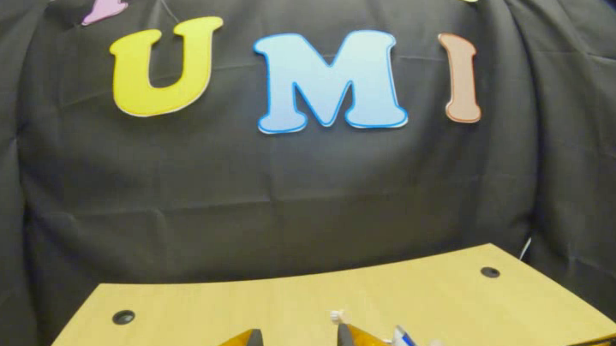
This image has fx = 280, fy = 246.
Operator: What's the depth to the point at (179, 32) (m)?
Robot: It's about 0.668 meters away.
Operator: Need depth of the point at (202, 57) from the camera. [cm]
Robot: 68.4 centimeters, roughly.
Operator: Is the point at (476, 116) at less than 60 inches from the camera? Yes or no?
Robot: Yes
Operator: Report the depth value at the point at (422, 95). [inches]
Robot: About 31.1 inches.
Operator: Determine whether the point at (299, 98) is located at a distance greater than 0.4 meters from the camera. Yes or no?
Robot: Yes
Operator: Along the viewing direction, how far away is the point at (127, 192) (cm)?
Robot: Looks like 65.1 centimeters.
